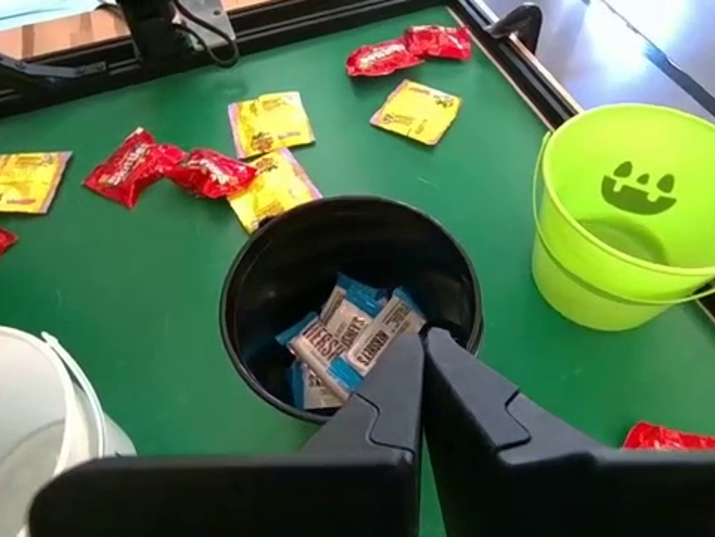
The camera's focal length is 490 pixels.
How much is the width of the yellow packet at (419, 111), in centimeters? Roughly is fine.
7 cm
which one is more distant the yellow packet at (419, 111) or the red packet at (650, 437)
the yellow packet
